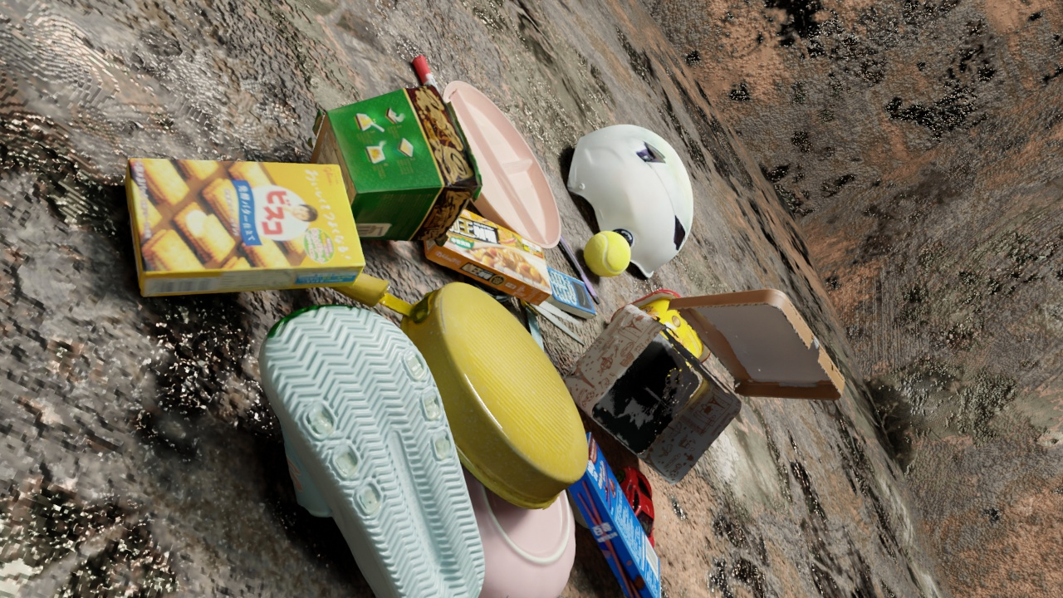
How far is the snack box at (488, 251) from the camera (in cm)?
80.2
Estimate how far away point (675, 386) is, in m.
0.767
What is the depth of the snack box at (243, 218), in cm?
51.0
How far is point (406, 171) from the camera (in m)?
0.604
